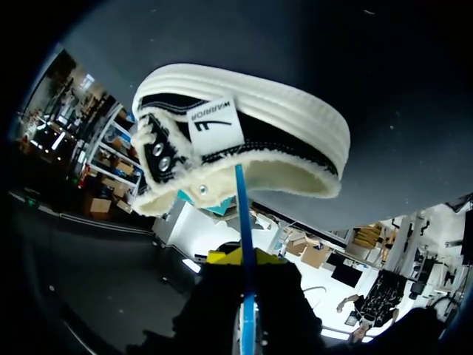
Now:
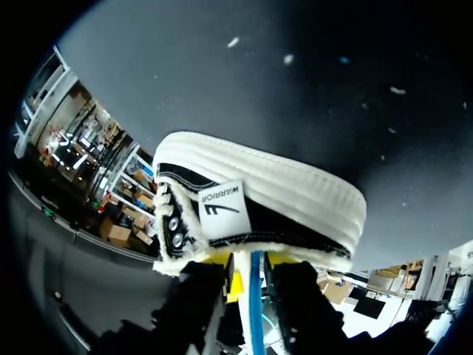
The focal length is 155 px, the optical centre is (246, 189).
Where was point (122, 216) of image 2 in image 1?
[101, 187]
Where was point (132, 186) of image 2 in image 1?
[110, 155]
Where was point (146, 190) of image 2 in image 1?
[125, 157]
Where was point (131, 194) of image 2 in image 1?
[110, 164]
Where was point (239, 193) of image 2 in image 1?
[230, 107]
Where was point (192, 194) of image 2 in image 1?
[179, 116]
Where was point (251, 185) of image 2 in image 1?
[243, 100]
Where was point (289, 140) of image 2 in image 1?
[281, 62]
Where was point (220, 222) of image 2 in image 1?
[212, 136]
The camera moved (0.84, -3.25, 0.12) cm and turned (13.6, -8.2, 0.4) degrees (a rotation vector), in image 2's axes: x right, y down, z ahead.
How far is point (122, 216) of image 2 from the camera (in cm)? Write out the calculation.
Match in image 1: (101, 187)
Lens distortion: too large to triangulate
Estimated depth ~ 210.5 cm
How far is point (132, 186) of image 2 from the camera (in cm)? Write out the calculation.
Match in image 1: (110, 155)
Lens distortion: too large to triangulate
Estimated depth ~ 219.6 cm
